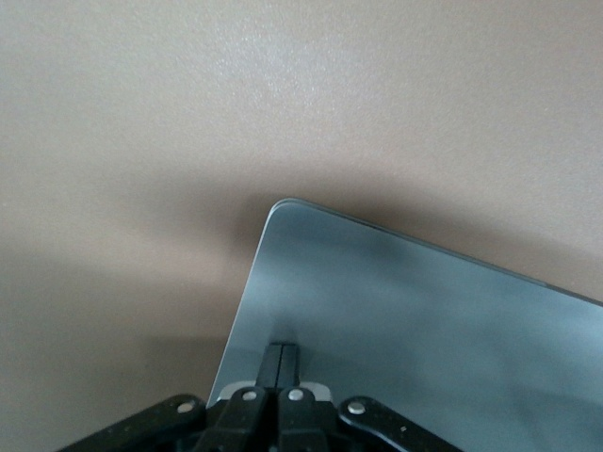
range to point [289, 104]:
149mm
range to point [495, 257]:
164mm
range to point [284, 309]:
163mm
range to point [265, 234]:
156mm
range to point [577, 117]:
151mm
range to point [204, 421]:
110mm
